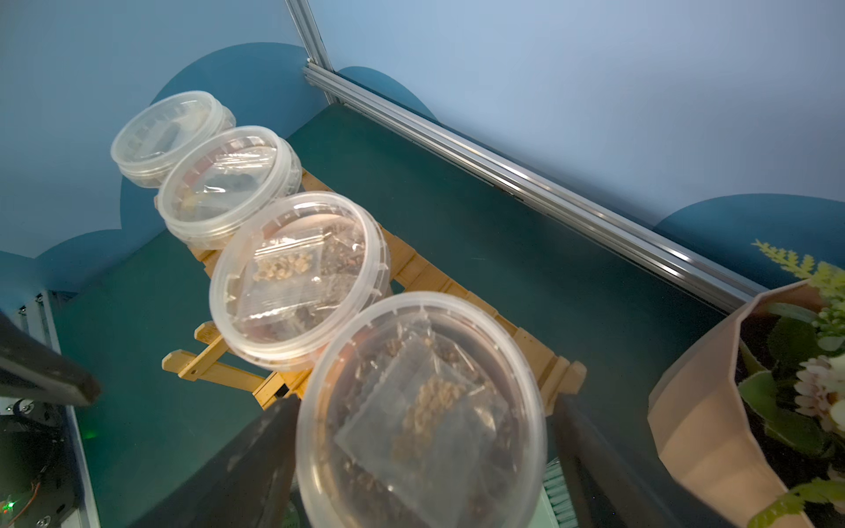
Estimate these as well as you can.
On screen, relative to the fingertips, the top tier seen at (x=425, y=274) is higher.
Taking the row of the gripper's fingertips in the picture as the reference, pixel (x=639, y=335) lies above it.
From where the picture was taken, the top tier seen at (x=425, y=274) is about 18.2cm away.
